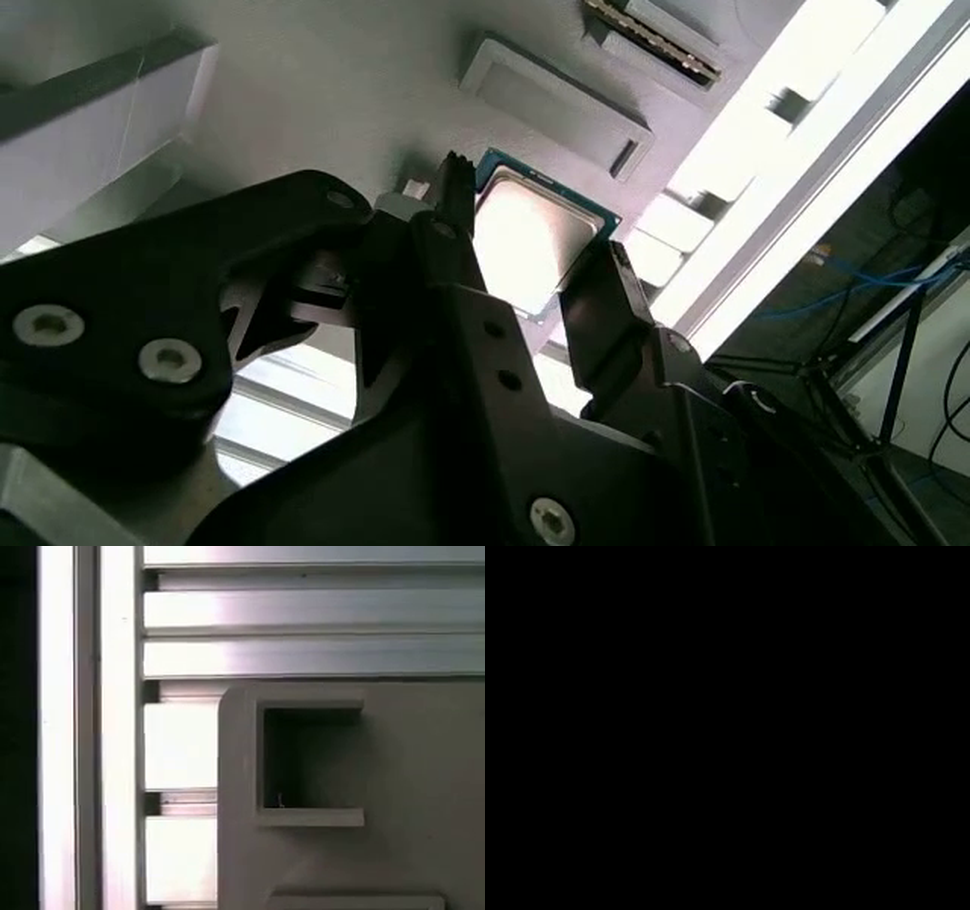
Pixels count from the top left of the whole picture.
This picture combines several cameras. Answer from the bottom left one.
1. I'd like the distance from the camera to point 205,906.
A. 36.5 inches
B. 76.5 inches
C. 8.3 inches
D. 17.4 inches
C. 8.3 inches
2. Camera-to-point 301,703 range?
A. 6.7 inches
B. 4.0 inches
A. 6.7 inches
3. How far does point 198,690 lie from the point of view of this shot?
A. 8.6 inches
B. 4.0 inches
A. 8.6 inches
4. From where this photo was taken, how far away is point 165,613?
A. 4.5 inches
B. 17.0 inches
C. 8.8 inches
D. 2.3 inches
C. 8.8 inches
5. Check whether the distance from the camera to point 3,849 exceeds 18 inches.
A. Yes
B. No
A. Yes
